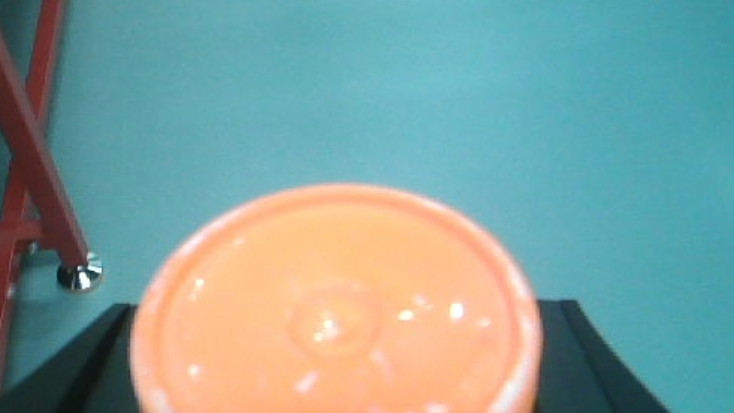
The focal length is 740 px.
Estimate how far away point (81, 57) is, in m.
1.689
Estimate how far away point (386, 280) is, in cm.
10.3
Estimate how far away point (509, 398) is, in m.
0.087
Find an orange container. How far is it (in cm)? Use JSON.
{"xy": [334, 353], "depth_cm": 9.4}
